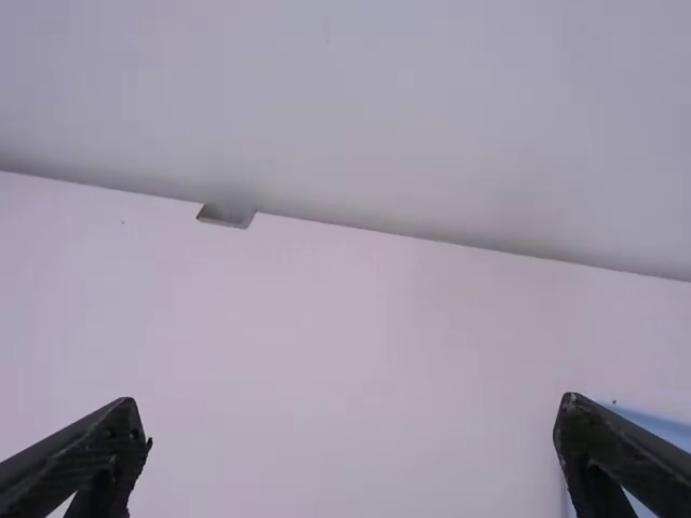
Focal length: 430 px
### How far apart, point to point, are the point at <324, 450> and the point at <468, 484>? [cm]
10.9

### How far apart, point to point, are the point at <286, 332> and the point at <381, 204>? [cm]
19.0

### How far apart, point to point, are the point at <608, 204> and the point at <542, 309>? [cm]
12.9

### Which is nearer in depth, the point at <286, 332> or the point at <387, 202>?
point at <286, 332>

